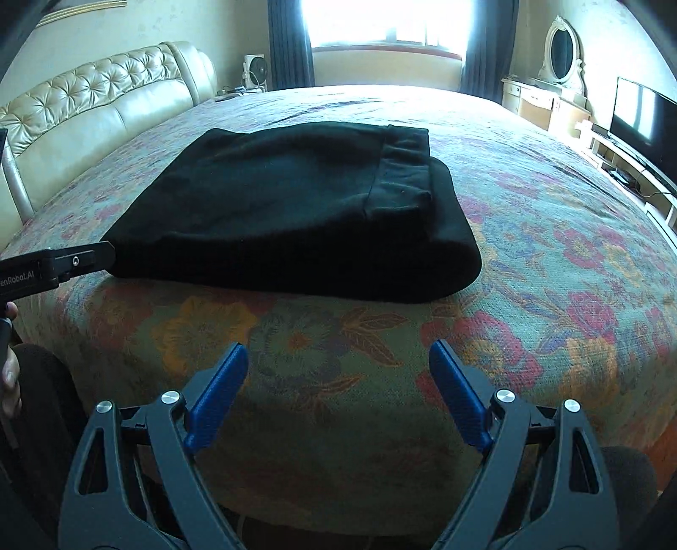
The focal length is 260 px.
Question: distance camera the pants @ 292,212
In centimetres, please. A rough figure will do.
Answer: That's 16 cm.

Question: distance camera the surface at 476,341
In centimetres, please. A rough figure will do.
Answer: That's 14 cm.

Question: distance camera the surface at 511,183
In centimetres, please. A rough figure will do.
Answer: That's 28 cm.

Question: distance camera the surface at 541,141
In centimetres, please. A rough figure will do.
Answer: That's 51 cm.

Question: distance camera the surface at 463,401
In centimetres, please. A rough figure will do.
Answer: That's 7 cm.

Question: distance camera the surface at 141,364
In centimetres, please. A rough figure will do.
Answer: That's 13 cm.

